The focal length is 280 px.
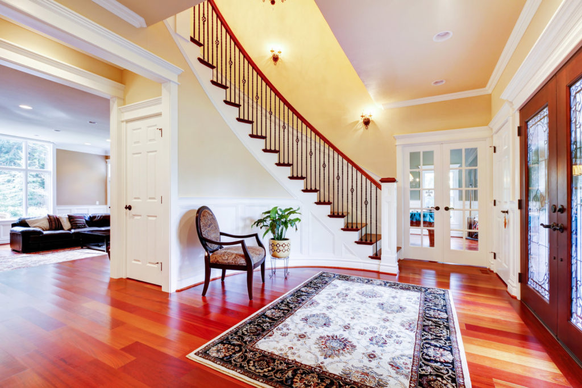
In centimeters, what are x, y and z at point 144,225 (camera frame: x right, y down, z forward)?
(-187, 41, 353)

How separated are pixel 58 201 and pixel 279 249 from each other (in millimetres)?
8207

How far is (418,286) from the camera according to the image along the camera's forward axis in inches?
132

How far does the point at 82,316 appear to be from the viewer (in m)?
2.57

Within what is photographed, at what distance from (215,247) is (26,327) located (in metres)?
1.71

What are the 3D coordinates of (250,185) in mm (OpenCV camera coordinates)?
(-610, -128, 4156)

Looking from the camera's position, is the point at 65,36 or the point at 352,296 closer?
the point at 65,36

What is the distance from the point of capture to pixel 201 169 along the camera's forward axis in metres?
3.52

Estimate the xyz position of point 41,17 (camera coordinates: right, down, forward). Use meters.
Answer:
(-1.82, -1.29, 2.02)

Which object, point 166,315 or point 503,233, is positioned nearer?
point 166,315

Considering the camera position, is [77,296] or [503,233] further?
[503,233]

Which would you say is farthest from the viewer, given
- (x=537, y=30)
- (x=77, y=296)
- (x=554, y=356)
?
(x=77, y=296)

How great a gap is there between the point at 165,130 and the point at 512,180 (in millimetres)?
3999

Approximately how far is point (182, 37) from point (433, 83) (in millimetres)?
3550

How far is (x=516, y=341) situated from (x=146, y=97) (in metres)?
4.43

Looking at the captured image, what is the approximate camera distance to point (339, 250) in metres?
4.34

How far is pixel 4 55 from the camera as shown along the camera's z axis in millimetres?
2674

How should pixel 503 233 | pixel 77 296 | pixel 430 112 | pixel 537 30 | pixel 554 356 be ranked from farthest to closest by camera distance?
pixel 430 112
pixel 503 233
pixel 77 296
pixel 537 30
pixel 554 356

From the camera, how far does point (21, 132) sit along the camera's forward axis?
707 centimetres

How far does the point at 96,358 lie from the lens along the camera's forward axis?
6.23 ft

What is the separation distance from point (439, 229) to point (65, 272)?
232 inches

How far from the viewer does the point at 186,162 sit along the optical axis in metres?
3.35

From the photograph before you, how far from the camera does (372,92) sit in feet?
14.8
